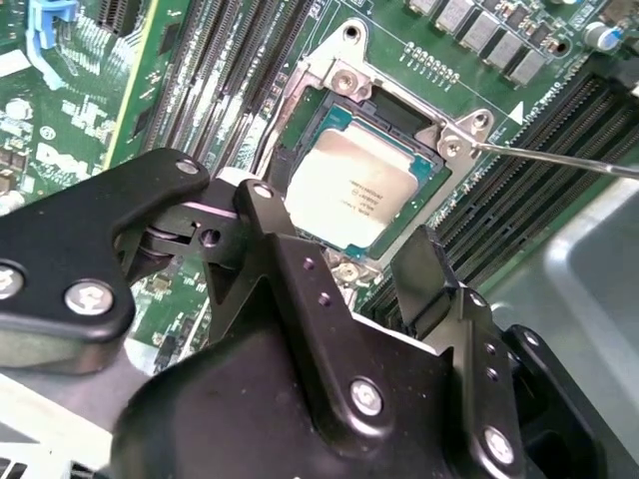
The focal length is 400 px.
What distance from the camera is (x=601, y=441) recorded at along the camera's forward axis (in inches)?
3.50

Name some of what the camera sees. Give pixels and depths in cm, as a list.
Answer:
- cpu (355, 185): 15.1 cm
- thin lever rod (559, 159): 11.2 cm

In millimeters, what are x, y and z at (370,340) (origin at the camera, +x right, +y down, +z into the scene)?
(11, 22, 85)

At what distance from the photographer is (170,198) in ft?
0.305

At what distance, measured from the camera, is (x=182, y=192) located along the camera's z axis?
96 millimetres

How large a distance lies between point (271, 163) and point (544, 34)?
0.103 m

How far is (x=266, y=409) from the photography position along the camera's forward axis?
0.199ft

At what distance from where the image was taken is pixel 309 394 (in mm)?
65

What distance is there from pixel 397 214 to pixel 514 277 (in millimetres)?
67

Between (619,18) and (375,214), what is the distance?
0.327ft

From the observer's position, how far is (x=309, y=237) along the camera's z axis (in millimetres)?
169

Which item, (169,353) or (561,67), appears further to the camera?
(169,353)

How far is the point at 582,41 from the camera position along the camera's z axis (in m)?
0.128

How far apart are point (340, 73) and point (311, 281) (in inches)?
3.20

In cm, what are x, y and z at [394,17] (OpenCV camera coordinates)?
(2.4, -7.0, 12.5)

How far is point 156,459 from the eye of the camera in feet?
0.159

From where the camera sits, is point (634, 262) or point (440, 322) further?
point (634, 262)

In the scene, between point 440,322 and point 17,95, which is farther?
point 17,95
